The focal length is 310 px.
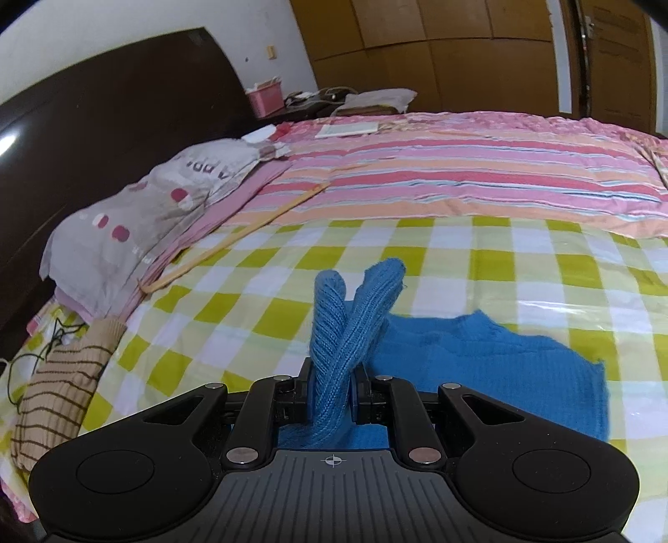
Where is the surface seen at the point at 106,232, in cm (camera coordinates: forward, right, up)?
(46.9, -43.4, 10.4)

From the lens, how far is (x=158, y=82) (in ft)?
2.668

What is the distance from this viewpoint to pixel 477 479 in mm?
46

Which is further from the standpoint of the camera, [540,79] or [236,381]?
[540,79]

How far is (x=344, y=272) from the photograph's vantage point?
15.49 inches

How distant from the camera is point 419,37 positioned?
145.8 cm

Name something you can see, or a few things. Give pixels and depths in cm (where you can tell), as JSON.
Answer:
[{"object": "dark headboard", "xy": [104, 109], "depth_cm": 65.7}, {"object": "beige striped garment", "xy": [62, 389]}, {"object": "grey pillow", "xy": [137, 226], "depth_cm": 50.5}, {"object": "pink striped quilt", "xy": [459, 171], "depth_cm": 55.1}]

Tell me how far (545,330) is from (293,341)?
259 mm

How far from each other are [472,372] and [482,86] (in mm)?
2071

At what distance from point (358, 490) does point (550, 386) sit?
0.232 m

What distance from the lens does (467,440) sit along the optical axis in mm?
62

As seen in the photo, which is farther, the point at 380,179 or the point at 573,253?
the point at 380,179

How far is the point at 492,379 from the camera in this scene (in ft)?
0.738

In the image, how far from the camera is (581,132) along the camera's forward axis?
61.1cm

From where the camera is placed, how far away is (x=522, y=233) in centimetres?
35.6

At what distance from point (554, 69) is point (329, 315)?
2.254 metres

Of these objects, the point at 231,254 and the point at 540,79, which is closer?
the point at 231,254

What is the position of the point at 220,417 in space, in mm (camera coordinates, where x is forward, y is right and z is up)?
(78, -32, -37)
